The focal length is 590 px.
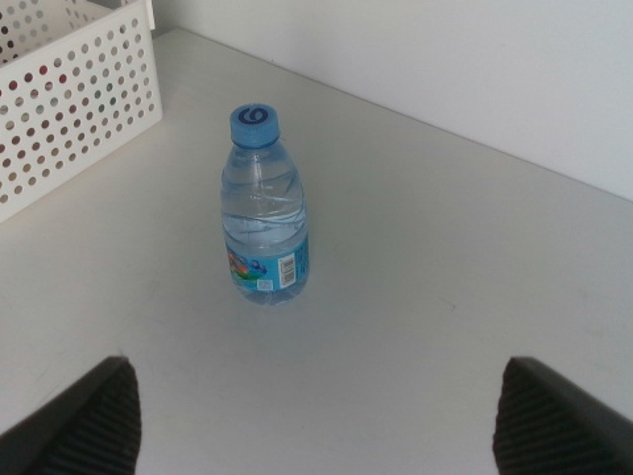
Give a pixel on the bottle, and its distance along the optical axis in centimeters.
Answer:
(261, 210), 41.1 centimeters

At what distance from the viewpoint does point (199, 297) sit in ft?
1.59

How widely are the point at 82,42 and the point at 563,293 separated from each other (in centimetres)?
46.2

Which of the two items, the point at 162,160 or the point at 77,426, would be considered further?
the point at 162,160

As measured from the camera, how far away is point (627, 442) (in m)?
0.09

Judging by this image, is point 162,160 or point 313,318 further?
point 162,160

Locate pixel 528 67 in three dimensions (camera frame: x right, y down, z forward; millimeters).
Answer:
(191, -153, 555)

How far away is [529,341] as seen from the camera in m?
0.46

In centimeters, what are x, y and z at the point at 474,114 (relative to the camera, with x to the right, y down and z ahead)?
(16.0, -12.5, 61.9)

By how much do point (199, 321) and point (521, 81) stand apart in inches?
14.37

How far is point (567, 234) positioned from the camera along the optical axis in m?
0.54

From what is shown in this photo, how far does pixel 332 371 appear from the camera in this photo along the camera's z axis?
434mm

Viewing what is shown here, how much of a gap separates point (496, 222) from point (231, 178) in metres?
0.27

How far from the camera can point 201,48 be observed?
0.80m

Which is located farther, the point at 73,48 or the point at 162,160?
the point at 162,160

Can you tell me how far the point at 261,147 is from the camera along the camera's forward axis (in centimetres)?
38.8

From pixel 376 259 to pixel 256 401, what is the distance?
0.17 m

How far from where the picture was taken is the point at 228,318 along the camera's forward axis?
0.47 meters
